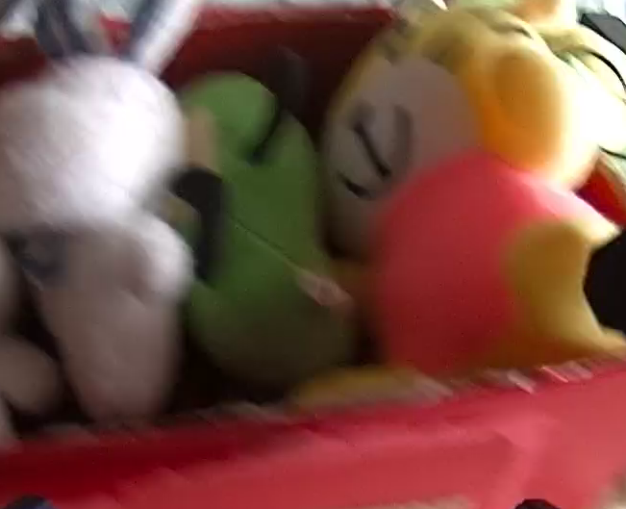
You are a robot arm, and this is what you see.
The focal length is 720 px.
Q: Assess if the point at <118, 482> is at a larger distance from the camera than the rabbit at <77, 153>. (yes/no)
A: No
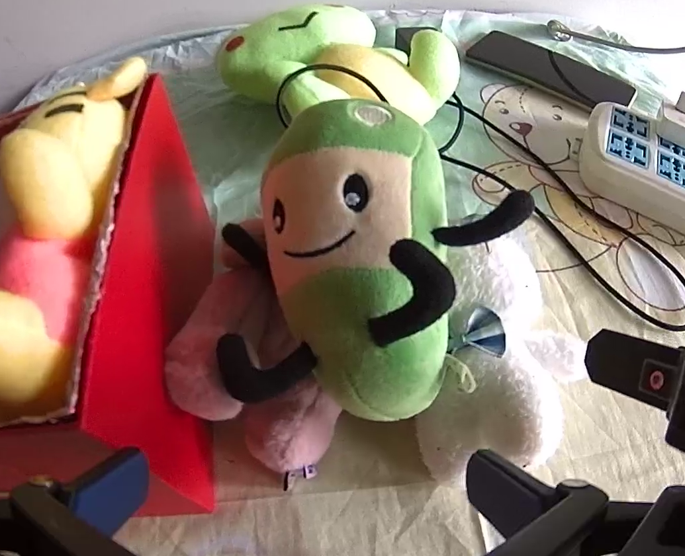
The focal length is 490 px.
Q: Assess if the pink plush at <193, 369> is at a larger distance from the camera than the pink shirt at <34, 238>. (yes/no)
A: Yes
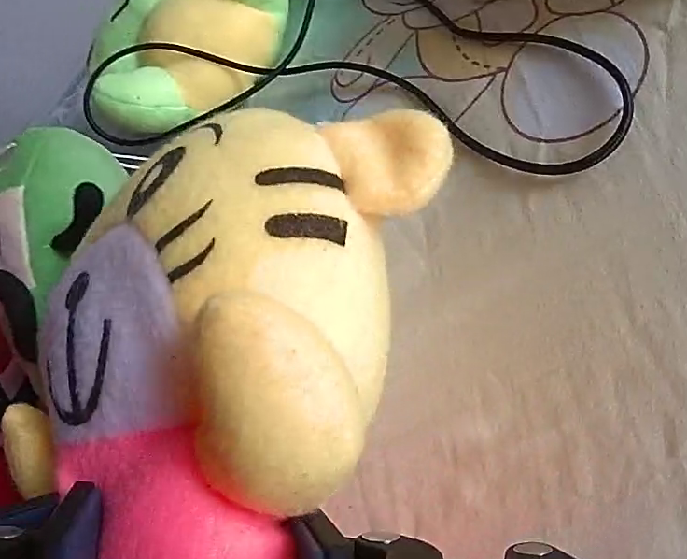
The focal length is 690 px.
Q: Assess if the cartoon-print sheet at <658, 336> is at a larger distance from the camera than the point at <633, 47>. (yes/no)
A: No
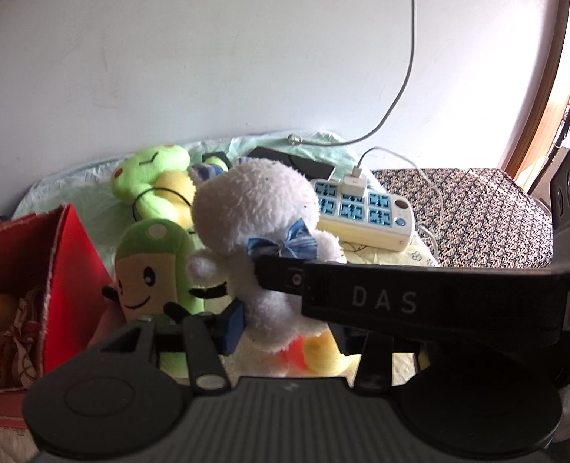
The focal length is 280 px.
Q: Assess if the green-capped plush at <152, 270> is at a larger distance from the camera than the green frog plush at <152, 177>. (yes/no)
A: No
